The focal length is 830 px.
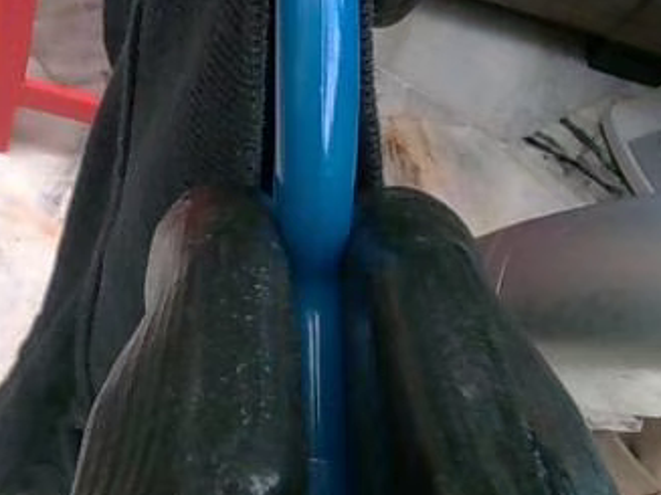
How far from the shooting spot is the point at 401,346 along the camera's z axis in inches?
2.69

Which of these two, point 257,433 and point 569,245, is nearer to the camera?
point 257,433

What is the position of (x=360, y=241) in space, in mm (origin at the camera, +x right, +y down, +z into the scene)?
(3, -1, 84)

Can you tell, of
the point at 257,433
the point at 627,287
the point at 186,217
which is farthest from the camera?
the point at 627,287

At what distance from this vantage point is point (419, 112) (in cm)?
115.2

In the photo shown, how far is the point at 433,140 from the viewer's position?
113.7 centimetres

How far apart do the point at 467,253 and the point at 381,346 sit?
0.047 ft

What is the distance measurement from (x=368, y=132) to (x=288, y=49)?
0.015 metres

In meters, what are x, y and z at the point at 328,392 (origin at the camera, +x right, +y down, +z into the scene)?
(0.000, 0.014, 0.084)

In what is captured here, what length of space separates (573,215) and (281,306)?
0.314 metres

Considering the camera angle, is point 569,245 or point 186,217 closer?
point 186,217

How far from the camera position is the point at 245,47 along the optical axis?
3.73 inches

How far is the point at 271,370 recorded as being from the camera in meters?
0.064

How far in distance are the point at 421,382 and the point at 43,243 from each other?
0.867 meters

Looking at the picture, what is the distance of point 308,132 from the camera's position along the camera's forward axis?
0.084 metres

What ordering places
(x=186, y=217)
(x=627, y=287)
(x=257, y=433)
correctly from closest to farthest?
(x=257, y=433), (x=186, y=217), (x=627, y=287)

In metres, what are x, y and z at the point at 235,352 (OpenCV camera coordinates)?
(-0.007, 0.008, 0.065)

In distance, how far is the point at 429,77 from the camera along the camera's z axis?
118.5 centimetres

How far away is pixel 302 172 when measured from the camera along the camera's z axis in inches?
3.34

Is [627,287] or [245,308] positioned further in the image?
[627,287]

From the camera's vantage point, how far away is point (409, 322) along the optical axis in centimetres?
7.0

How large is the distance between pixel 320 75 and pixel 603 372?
293 mm
